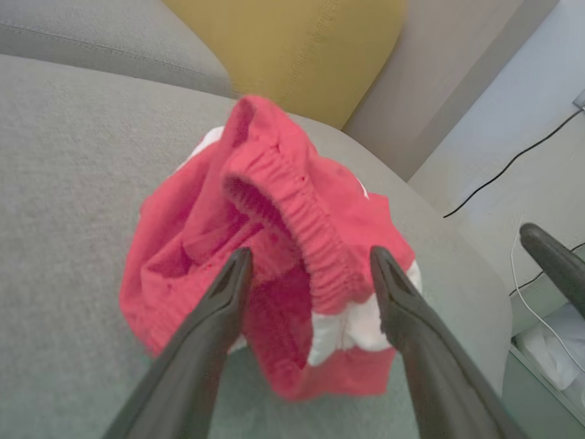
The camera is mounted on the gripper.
What depth does the camera see the point at column 50, row 368 at? Answer in centimetres.
=> 10.3 cm
the camera and the point at column 93, row 145 more than 10 cm apart?
=> yes
Which is farther away in this picture, the point at column 67, row 251 or the point at column 251, row 75?
=> the point at column 251, row 75
Where along the depth axis is the point at column 38, row 219, counting from the camera? Answer in centimetres.
=> 14.0 cm
Relative to the camera, is the point at column 91, row 319 nearer than the point at column 23, row 400?
=> no
